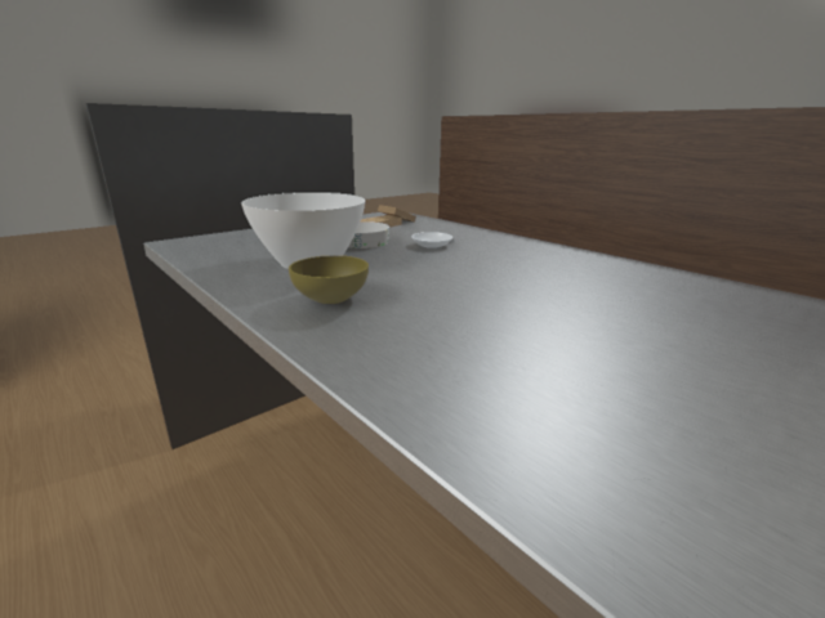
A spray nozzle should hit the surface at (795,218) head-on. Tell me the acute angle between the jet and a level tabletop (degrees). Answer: 0
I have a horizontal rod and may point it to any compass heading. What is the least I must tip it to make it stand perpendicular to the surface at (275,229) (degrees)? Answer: 21
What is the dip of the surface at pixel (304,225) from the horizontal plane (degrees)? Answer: 72
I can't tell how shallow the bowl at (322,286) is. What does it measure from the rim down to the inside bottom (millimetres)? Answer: 45
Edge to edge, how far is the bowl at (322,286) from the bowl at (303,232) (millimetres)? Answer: 53
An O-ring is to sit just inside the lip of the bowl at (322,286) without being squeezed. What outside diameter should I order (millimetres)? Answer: 102
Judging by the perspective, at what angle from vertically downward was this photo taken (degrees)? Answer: 68
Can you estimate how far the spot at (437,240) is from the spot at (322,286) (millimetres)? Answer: 430
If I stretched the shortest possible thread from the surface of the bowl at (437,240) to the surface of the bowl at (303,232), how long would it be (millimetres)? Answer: 139
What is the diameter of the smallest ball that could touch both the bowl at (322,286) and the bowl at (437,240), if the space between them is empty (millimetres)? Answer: 257
